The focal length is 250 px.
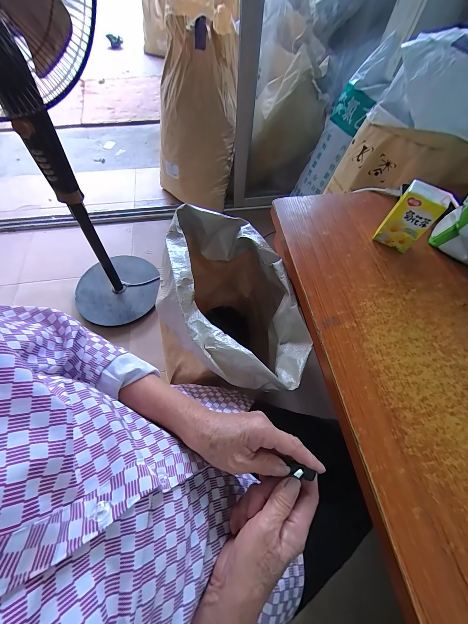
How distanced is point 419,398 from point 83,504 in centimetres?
41.6

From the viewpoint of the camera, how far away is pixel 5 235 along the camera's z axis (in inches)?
47.74

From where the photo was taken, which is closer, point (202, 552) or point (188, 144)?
point (202, 552)

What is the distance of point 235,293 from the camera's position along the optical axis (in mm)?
839

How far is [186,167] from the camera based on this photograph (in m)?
1.124

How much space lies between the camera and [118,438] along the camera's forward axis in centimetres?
22.1

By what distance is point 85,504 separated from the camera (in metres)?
0.184

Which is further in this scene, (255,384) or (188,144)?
(188,144)

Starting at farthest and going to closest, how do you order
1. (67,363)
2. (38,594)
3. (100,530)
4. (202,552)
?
(67,363)
(202,552)
(100,530)
(38,594)

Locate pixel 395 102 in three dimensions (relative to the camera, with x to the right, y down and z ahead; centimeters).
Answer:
(43.2, -56.1, 65.9)

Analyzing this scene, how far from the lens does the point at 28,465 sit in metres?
0.151

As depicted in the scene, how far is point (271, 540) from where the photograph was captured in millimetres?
224

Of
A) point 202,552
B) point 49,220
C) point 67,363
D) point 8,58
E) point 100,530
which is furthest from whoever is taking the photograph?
point 49,220

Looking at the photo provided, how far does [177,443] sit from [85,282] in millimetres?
1009

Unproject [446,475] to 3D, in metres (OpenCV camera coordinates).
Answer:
(0.270, 0.207, 0.311)

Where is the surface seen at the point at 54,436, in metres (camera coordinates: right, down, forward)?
(-0.125, 0.087, 0.171)

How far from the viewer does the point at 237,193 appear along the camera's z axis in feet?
4.089

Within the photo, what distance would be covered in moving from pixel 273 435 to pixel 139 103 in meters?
2.229

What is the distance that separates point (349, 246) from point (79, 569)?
54.9cm

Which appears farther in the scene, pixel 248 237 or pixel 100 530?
pixel 248 237

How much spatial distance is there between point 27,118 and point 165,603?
81.3cm

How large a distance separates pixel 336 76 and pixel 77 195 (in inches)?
41.45

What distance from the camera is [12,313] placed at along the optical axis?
295mm
